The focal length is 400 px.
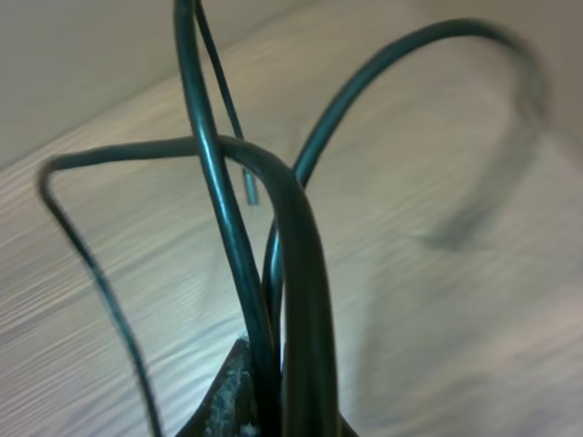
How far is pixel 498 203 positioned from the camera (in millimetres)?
327

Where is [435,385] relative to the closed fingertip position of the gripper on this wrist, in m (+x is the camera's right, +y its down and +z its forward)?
(0.106, 0.085, 0.189)

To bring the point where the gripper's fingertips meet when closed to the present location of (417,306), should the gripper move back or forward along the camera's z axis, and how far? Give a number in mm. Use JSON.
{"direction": "forward", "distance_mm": 210}

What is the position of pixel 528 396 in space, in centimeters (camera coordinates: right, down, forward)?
(16.4, 12.3, 27.6)

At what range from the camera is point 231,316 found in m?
0.315

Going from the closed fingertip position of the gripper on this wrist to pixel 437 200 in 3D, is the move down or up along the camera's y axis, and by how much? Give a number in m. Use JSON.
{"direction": "up", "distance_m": 0.049}

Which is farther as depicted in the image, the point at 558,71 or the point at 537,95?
the point at 537,95

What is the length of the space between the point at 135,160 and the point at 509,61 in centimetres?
35.6

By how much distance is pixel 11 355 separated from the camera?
1.056 feet

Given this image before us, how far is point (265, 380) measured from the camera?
7.2cm

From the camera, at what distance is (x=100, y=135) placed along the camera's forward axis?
1.290ft

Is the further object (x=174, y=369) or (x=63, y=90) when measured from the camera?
(x=63, y=90)

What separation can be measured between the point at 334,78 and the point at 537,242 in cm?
23.0

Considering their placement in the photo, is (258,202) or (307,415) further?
(258,202)

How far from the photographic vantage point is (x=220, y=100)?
39.4 centimetres

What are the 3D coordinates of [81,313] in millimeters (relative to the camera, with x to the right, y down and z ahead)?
(-179, 81, 329)

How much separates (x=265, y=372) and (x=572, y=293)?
1.016ft

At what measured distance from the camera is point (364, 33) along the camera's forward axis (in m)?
0.405

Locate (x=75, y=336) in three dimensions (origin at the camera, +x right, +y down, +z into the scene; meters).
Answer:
(-0.181, 0.099, 0.322)

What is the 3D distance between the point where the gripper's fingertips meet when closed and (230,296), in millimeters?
233

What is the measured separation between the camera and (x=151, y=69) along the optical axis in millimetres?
398

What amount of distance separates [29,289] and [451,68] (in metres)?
0.439

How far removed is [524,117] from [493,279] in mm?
153

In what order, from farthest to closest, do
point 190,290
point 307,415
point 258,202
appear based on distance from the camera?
point 258,202, point 190,290, point 307,415

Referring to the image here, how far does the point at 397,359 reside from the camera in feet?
0.959

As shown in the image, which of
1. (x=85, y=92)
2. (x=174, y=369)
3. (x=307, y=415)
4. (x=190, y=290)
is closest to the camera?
(x=307, y=415)

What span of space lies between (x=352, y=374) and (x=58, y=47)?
360 millimetres
